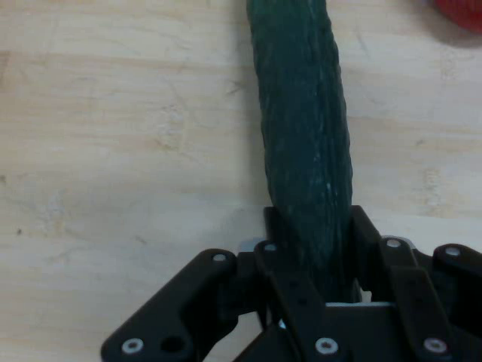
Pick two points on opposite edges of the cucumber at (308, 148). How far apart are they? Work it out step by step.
Physical span ~ 3.4 cm
Edges: (264, 154), (349, 144)
Span in the image = sqrt((349 - 264)**2 + (154 - 144)**2) = 86 px
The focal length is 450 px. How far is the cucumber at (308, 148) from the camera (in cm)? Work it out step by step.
Distance = focal length * physical span / span in the image = 450 * 3.4 / 86 = 17.8 cm
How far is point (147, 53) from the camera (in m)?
0.25
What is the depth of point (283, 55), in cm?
18.4
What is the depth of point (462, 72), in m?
0.24
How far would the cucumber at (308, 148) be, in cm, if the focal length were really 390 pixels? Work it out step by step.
Distance = focal length * physical span / span in the image = 390 * 3.4 / 86 = 15.4 cm
